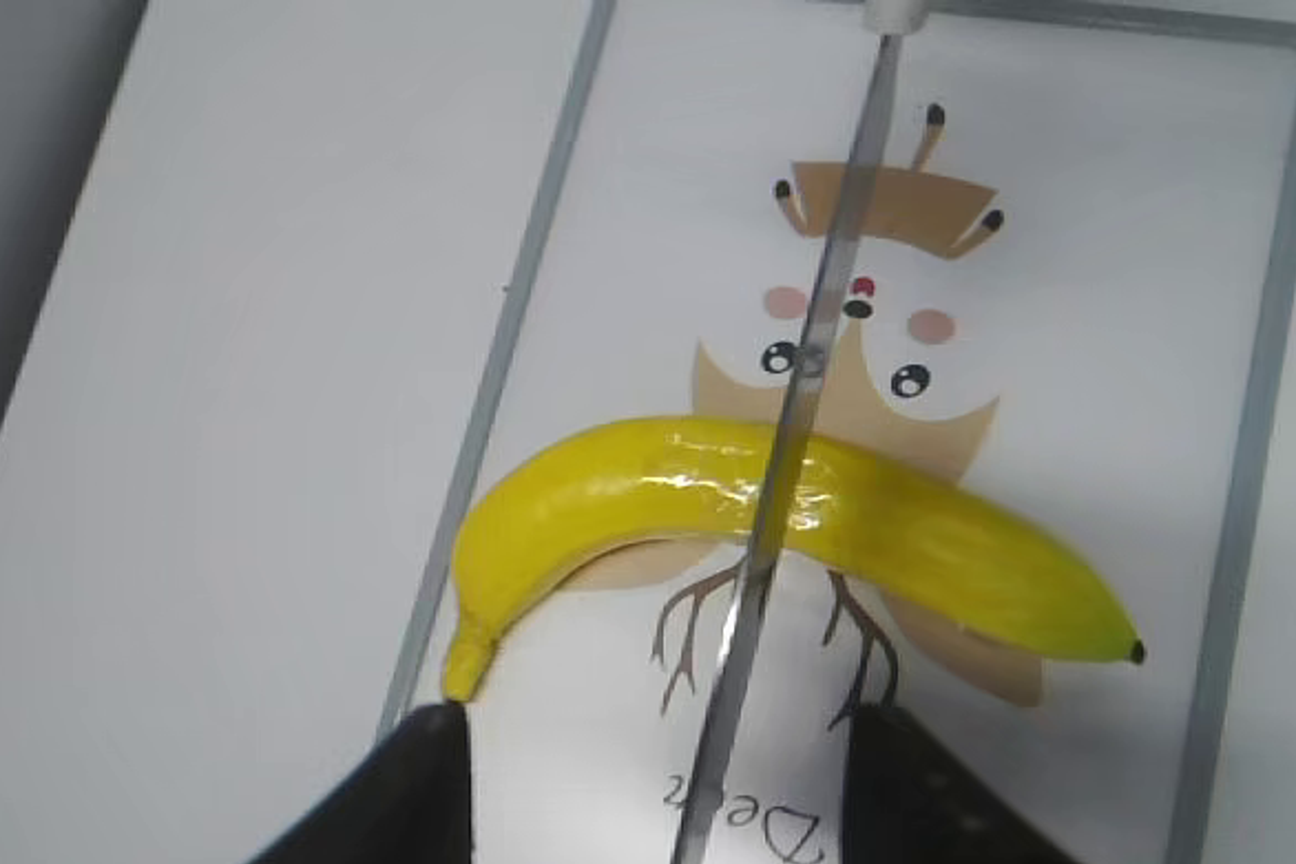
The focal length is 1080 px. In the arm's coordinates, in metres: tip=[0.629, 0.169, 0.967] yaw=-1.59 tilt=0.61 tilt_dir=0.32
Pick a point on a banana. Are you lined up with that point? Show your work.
Banana: pixel (620, 485)
Spot straight below the gripper: (799, 758)
Offset right in the image ≈ -0.043 m
Offset up in the image ≈ 0.070 m
Image right, in the arm's axes = (cos(yaw), sin(yaw)) = (cos(-1.59), sin(-1.59)) = (-0.019, -1.000)
Image up, in the arm's axes = (-sin(yaw), cos(yaw)) = (1.000, -0.019)
Move = offset right × image right + offset up × image up = -0.043 × (-0.019, -1.000) + 0.070 × (1.000, -0.019) = (0.071, 0.042) m
Goal = tip + move = (0.629, 0.169) + (0.071, 0.042) = (0.700, 0.211) m
Distance to move = √(0.071² + 0.042²) = 0.082 m
Lined up (within 0.02 m)? 0.082 ≥ 0.02, so no
